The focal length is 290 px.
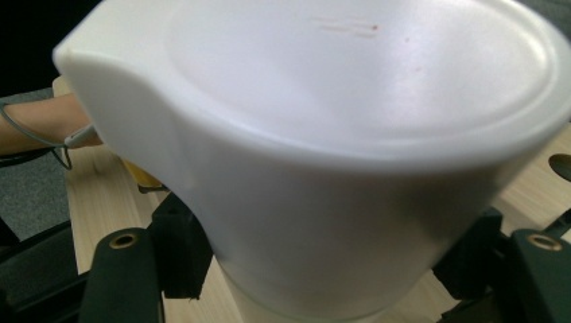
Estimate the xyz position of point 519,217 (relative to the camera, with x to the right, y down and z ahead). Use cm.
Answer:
(25.9, 6.2, 32.1)

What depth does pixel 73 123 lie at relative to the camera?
12.02 inches

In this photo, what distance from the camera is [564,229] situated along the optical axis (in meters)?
0.303

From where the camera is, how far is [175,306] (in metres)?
0.259

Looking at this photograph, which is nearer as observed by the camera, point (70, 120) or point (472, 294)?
point (472, 294)

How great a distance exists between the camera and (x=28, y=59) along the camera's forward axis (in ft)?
3.736

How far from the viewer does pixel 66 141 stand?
30.7cm

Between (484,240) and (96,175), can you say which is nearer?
(484,240)

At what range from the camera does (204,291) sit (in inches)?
10.60

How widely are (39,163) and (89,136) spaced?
51.84 inches

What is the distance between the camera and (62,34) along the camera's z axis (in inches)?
43.98

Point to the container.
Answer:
(323, 155)

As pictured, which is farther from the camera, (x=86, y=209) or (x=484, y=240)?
(x=86, y=209)

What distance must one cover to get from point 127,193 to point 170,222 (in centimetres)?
31.3

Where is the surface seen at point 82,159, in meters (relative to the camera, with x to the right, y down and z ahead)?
(-0.259, -0.002, 0.372)

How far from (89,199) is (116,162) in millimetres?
59

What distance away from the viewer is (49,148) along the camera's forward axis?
325mm

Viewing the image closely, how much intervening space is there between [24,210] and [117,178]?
3.710 ft
